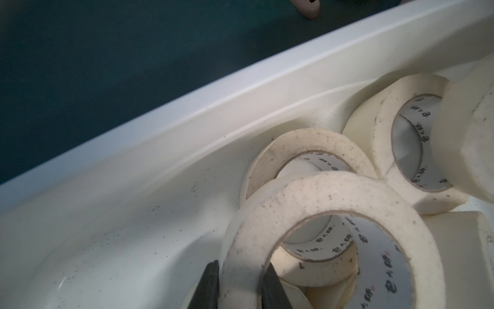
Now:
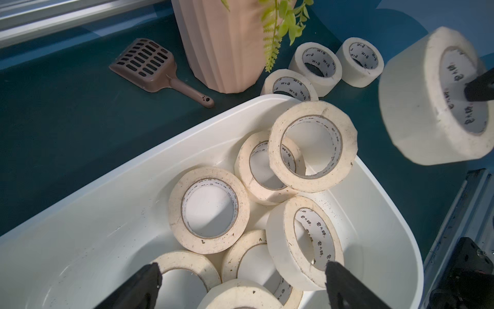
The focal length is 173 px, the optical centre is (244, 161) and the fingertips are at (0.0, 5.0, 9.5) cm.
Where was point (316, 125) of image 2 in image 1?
out of view
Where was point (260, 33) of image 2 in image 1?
out of view
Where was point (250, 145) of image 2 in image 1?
[397, 98]
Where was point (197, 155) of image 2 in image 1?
[305, 103]
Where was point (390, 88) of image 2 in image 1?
out of view
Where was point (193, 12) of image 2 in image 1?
out of view
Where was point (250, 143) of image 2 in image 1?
[397, 95]
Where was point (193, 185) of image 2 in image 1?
[292, 160]
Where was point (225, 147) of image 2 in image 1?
[345, 95]
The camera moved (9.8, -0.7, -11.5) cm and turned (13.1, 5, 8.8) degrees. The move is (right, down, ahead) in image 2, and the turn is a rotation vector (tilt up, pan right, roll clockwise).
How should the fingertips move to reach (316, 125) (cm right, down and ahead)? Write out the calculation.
Same point in image 1: out of view, so can't triangulate
Estimated depth ≈ 24.2 cm
Right of the camera ≈ 10.1 cm
Down from the camera ≈ -4.7 cm
Offset = (right, down, depth) - fingertips = (10.1, -4.7, 24.2) - (0.0, 5.0, 9.5) = (10.1, -9.7, 14.7) cm
Between the fingers? no
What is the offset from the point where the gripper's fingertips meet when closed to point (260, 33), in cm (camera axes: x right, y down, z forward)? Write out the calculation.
Same point in image 1: out of view, so can't triangulate
Estimated depth ≈ 22.5 cm
Right of the camera ≈ 2.1 cm
Down from the camera ≈ -15.6 cm
Offset = (right, down, depth) - fingertips = (2.1, -15.6, 22.5) - (0.0, 5.0, 9.5) = (2.1, -20.6, 13.0) cm
Between the fingers? no
